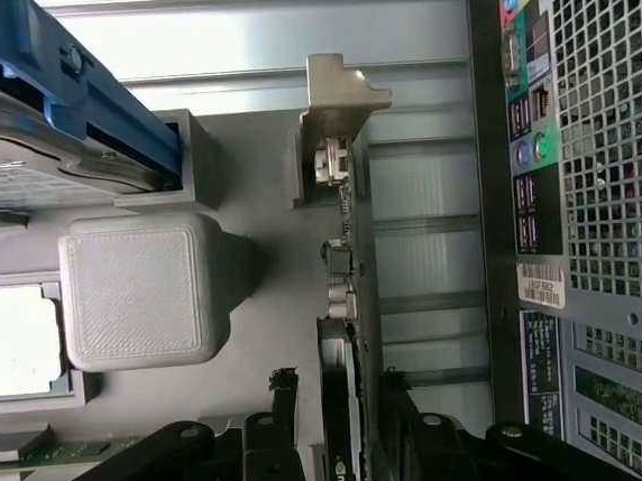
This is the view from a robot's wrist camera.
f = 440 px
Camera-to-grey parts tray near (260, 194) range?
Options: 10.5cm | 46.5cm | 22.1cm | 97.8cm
22.1cm
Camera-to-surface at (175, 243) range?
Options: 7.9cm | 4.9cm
7.9cm
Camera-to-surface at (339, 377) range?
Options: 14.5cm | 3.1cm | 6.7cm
14.5cm
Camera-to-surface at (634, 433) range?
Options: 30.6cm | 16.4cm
16.4cm
